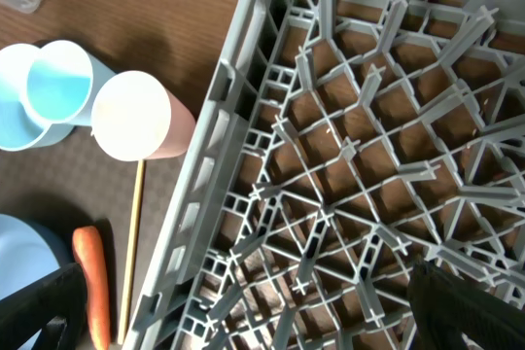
The small light-blue bowl at (2, 252) lies roughly 438 millimeters from the fingertips.
With respect to the gripper tips, the lateral displacement of the pale pink cup is 104 millimeters left.
The z-distance from the camera to the pale pink cup is 305 millimeters.
